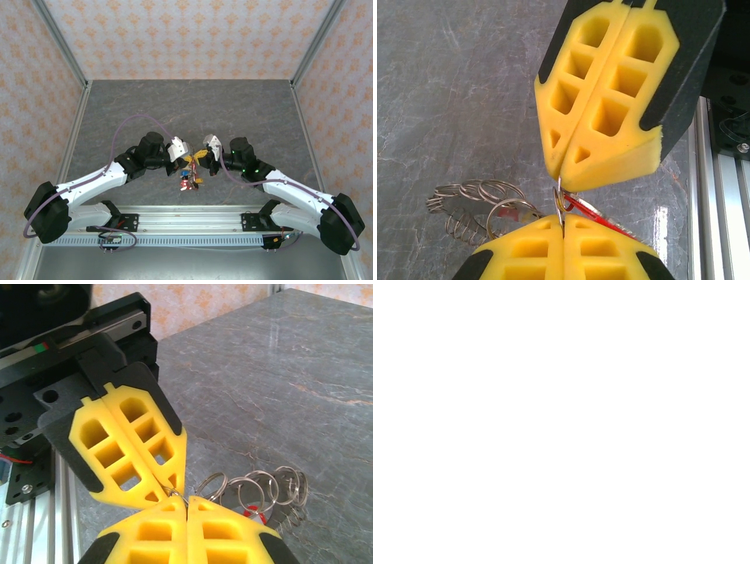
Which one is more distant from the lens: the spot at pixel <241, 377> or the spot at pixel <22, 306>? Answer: The spot at pixel <241, 377>.
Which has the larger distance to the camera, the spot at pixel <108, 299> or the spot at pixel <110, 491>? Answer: The spot at pixel <108, 299>.
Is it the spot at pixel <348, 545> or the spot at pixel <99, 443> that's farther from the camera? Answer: The spot at pixel <348, 545>.
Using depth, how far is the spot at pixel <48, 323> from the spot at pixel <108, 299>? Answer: 592mm.
